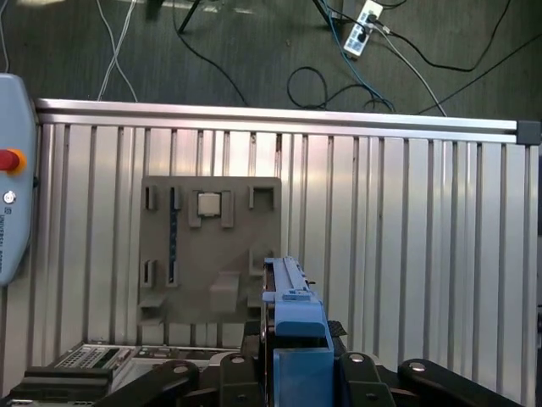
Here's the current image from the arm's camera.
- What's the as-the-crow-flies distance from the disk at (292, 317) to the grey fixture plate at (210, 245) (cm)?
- 39 cm
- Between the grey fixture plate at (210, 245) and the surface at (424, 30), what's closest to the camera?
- The grey fixture plate at (210, 245)
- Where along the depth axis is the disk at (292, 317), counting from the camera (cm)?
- 12 cm
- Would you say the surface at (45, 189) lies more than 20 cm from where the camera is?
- Yes
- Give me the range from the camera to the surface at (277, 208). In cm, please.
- 51 cm
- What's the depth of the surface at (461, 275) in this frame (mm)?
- 525 mm
